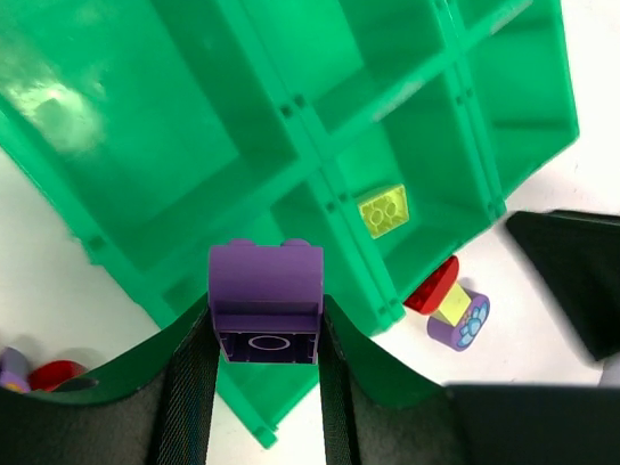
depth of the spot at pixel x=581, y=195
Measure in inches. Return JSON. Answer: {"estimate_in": 22.9}
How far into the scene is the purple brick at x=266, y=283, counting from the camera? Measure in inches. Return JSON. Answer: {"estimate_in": 4.7}
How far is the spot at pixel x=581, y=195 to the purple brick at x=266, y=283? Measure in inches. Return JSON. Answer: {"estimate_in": 23.1}
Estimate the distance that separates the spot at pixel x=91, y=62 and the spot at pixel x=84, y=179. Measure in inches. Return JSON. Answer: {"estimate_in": 2.5}
